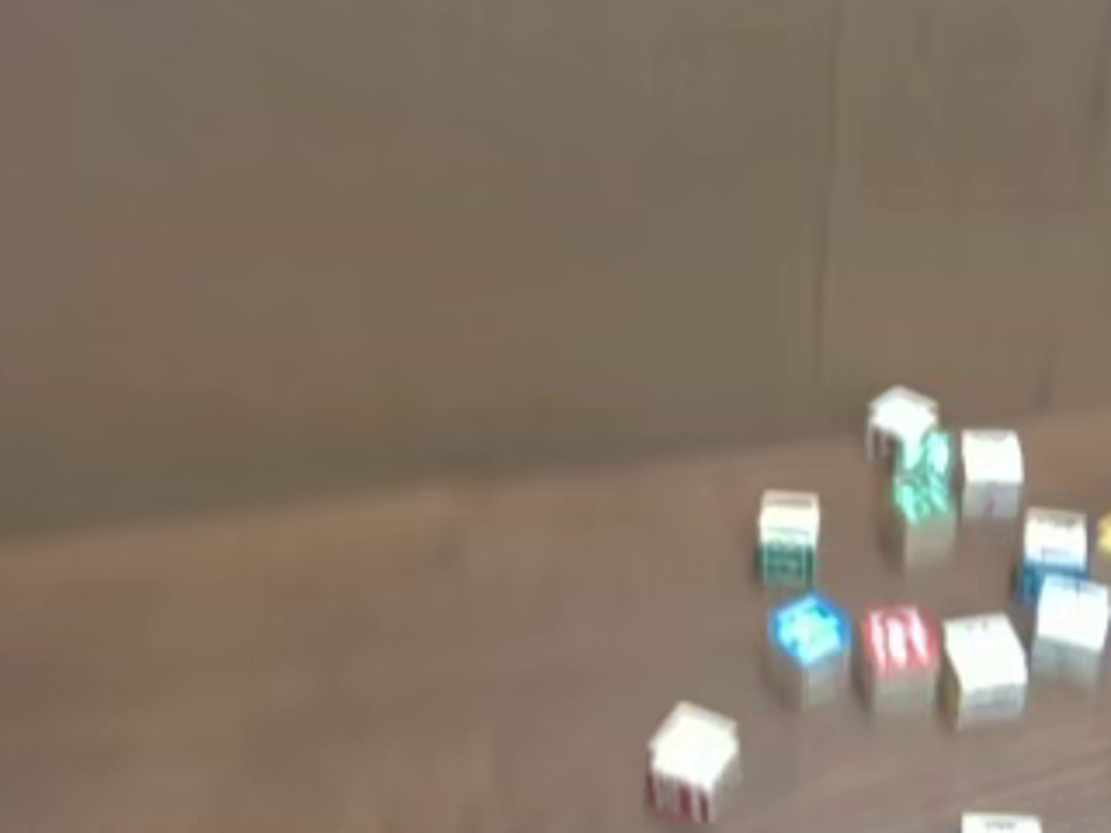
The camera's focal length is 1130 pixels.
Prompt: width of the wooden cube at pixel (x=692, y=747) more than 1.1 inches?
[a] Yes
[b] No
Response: a

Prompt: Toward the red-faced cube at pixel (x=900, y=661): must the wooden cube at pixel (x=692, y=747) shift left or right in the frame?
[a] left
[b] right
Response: b

